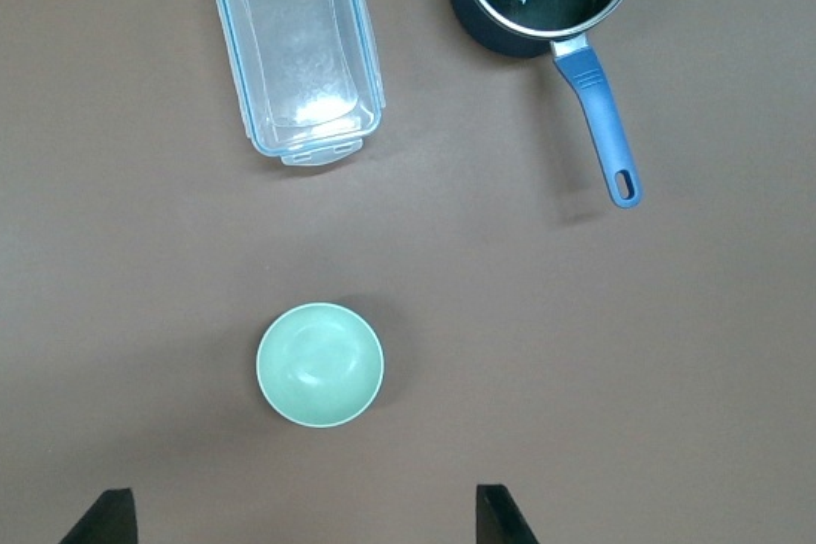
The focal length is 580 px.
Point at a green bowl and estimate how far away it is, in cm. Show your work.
Position in the image: (320, 365)
Endpoints: (255, 365), (384, 365)
Apparent size = 384 - 255 = 129 px
True size ≈ 13.9 cm
Depth = focal length × true size / apparent size = 580 × 13.9 / 129 = 62.5 cm
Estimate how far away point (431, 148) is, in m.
0.630
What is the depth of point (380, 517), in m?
0.677
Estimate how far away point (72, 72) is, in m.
0.616
